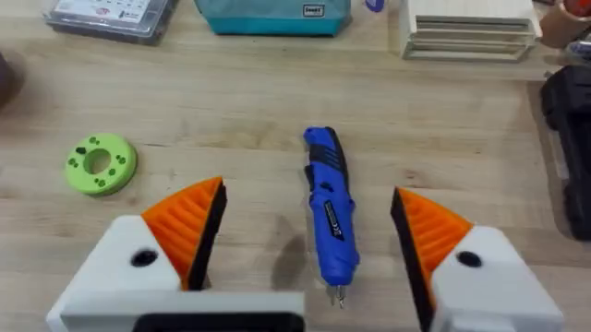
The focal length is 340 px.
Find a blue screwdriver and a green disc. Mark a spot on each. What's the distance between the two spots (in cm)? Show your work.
Blue screwdriver: pixel (327, 174), depth ~ 42.9 cm
Green disc: pixel (103, 151), depth ~ 47.0 cm
Gap across the image ~ 30.9 cm
Depth gap = 47.0 - 42.9 = 4.1 cm
Straight-line distance = sqrt(gap across the image**2 + depth gap**2) = sqrt(30.9**2 + 4.1**2) = 31.2 cm
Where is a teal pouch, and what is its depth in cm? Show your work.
Location: (235, 17)
Edges: (204, 17), (349, 17)
Size in pixels = 349 - 204 = 145 px
Actual size ~ 23.3 cm
Distance from the camera = focal length * actual size / size in pixels = 340 * 23.3 / 145 = 54.6 cm
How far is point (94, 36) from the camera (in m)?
0.57
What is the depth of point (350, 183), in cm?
46.4
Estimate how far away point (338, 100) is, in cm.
51.4
